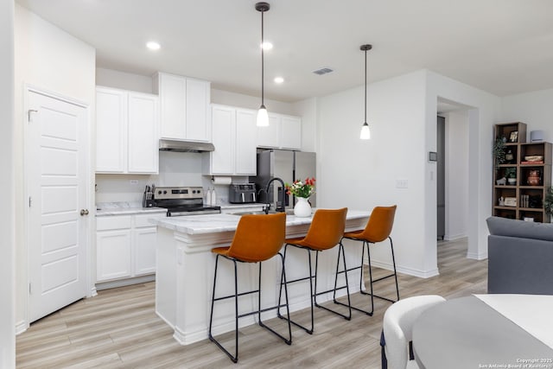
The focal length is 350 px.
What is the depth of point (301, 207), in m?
3.369
